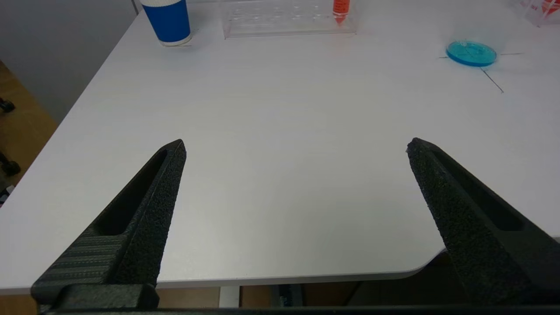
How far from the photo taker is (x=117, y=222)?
3.18 inches

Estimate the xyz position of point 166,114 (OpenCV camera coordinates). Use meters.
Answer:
(-0.152, -0.056, 0.386)

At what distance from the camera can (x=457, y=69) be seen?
426 millimetres

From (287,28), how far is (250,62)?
113 mm

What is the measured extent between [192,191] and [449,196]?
257mm

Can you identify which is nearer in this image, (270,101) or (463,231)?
(463,231)

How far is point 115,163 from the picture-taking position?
33.3 cm

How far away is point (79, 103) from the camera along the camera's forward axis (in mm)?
410

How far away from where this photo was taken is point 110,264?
0.066m

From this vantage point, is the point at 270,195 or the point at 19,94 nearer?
the point at 270,195

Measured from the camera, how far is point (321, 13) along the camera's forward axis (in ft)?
1.663

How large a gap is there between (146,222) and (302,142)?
0.269m

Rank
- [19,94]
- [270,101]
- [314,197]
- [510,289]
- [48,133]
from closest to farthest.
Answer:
[510,289]
[314,197]
[270,101]
[48,133]
[19,94]

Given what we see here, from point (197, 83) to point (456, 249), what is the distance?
0.410 meters

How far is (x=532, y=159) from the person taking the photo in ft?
1.016

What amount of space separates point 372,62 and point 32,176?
1.597 ft

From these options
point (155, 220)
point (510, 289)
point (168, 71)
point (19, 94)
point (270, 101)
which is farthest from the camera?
point (19, 94)

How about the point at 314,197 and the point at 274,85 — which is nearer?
the point at 314,197

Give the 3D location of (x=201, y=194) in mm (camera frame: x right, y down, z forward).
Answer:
(-81, 42, 299)

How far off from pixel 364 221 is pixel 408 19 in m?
0.461

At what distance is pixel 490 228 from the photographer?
0.075 metres

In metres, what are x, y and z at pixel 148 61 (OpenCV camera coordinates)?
(-0.219, -0.160, 0.478)

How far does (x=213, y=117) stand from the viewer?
37.7 cm
